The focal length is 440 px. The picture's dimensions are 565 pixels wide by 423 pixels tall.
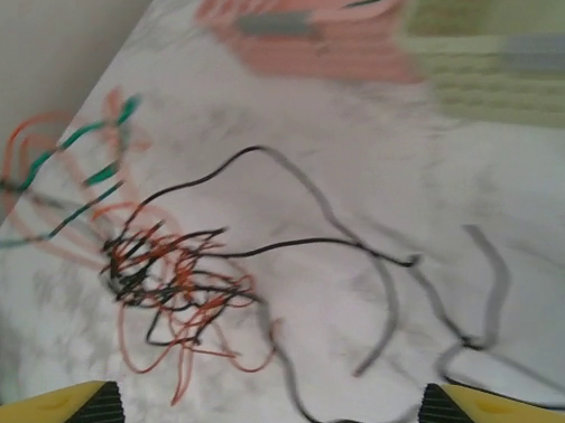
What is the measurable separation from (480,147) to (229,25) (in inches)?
8.78

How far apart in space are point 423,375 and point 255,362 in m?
0.116

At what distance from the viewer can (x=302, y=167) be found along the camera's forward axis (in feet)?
1.217

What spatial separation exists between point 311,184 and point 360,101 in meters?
0.082

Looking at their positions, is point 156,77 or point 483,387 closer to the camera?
point 483,387

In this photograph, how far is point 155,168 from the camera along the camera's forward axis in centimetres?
48.3

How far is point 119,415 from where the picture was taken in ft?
0.300

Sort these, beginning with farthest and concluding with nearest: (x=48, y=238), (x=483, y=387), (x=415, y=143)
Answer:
(x=48, y=238) → (x=415, y=143) → (x=483, y=387)

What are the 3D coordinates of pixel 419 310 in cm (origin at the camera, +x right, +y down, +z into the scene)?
(8.3, 6.0, 26.6)

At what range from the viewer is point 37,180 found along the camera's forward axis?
0.628 m

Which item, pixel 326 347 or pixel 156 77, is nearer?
pixel 326 347

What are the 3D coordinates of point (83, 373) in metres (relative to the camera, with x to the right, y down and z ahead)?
(-0.182, 0.148, 0.390)

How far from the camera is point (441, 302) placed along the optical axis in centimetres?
26.1

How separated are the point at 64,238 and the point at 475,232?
0.450 meters

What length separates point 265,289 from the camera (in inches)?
13.06

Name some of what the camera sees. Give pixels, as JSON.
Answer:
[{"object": "knot", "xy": [168, 271]}, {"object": "loose black strand", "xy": [361, 246]}]

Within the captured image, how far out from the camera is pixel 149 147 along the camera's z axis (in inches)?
20.07

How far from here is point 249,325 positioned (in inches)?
12.73
